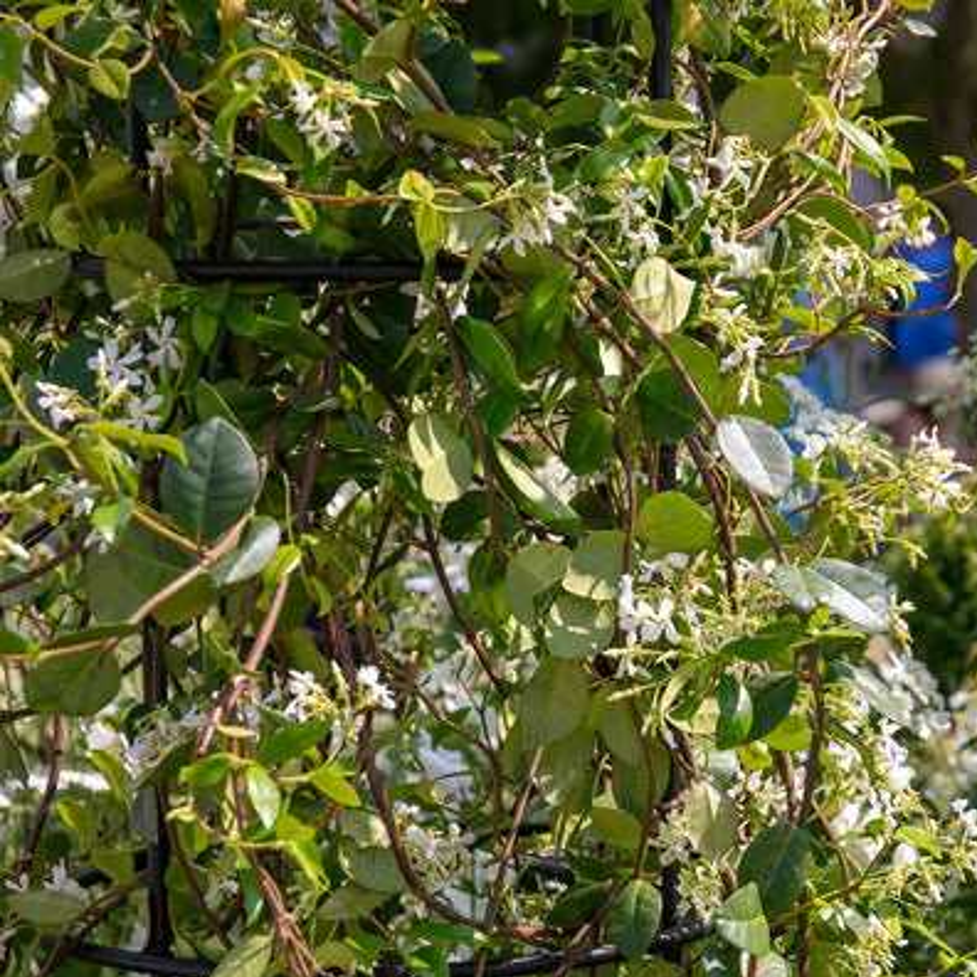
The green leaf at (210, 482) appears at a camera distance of 4.1 ft.
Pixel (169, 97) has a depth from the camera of 4.5 ft.
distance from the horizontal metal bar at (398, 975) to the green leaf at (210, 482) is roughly 1.2 ft
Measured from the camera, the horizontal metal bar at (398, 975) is 4.7 ft away.
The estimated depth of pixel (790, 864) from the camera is 4.5 ft.
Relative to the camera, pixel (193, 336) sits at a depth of 4.6 ft.
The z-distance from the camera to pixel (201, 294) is 4.5 ft.
